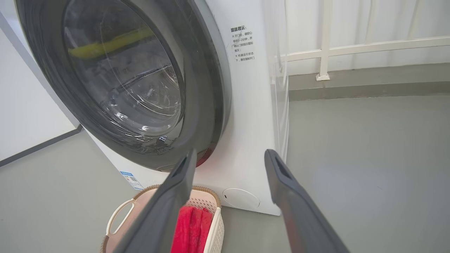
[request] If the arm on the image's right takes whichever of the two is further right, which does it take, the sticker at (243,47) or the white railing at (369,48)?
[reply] The white railing.
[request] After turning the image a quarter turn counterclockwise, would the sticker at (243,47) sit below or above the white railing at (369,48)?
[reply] Below.
